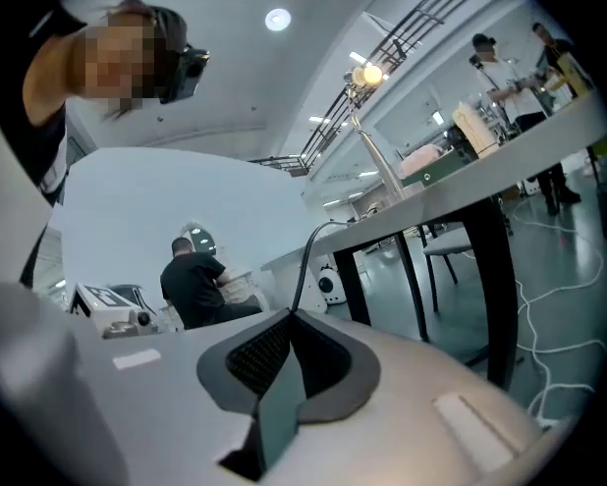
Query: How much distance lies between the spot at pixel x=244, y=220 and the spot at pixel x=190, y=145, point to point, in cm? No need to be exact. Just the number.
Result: 519
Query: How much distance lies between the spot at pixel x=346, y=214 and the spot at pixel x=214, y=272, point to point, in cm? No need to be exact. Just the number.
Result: 752
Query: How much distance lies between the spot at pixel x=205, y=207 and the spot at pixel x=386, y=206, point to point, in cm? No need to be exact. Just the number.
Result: 200
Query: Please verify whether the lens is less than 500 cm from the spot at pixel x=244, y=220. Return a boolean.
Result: true
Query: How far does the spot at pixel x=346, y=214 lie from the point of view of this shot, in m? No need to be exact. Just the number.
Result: 7.70
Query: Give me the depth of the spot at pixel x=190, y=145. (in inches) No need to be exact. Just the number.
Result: 158
